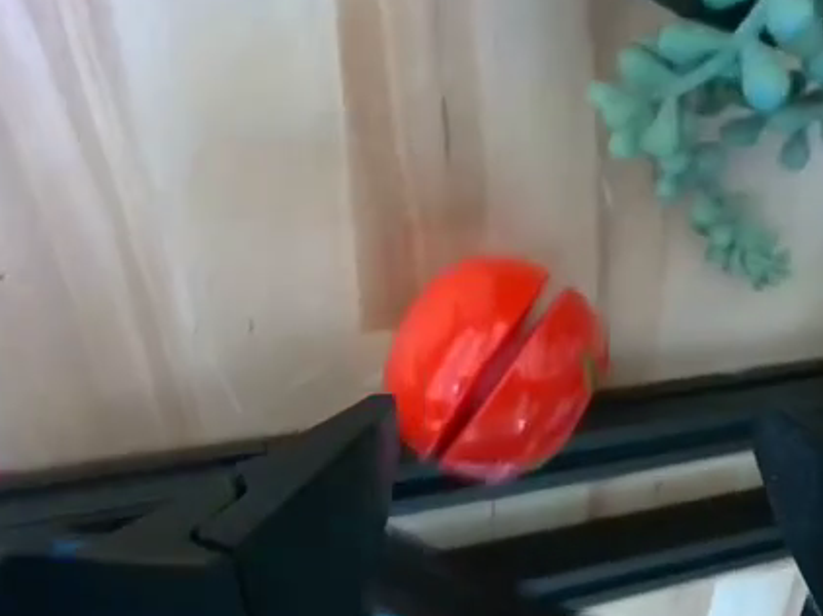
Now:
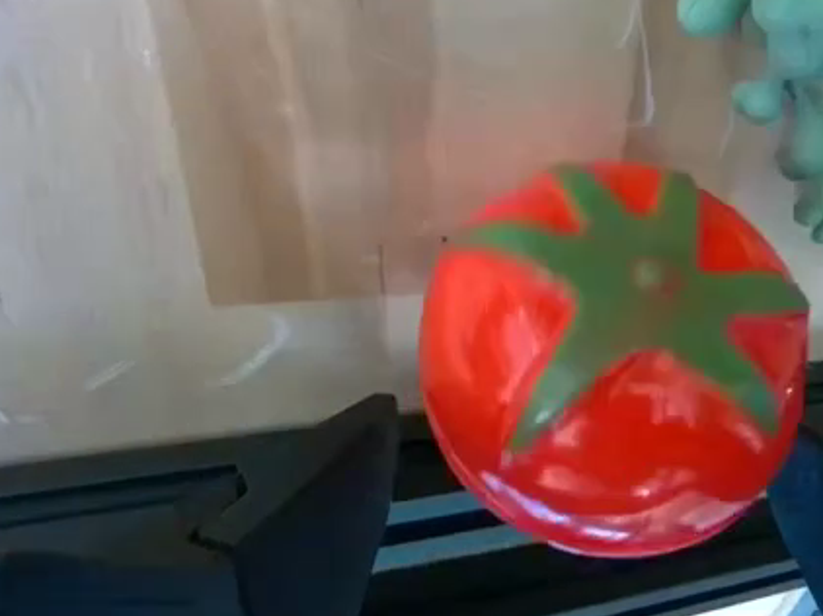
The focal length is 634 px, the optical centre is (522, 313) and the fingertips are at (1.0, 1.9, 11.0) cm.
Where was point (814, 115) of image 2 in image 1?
[699, 195]
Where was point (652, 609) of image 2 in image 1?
[680, 566]
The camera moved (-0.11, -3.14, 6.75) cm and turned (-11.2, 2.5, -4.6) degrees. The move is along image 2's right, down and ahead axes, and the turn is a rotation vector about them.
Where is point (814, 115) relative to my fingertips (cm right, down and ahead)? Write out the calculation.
Match in image 1: (699, 195)
Lens distortion: small
With the camera's turn undone = (699, 195) rotated by (11.2, -2.5, 4.6) degrees = (693, 77)
Disparity in x = 693 − 814 = -121 px
Pixels from centre = 693 − 522 = 171 px
Depth = (focal length × move right − pixels from centre × move ahead) / disparity = (634 × (-0.11) − 171 × 6.75) / (-121) = (-69.74 − 1154.25) / (-121) = -1223.99 / (-121) = 10.1 cm
Right of the camera = (x − centre x) × depth / focal length = (814 − 522) × 10.1 / 634 = 4.7 cm
Down from the camera = (y − centre y) × depth / focal length = (115 − 313) × 10.1 / 634 = -3.2 cm
Offset = (right, down, depth) − fingertips = (4.7, -3.2, 10.1) − (1.0, 1.9, 11.0) = (3.7, -5.1, -0.9) cm
Would the fingertips close on that exact spot? no
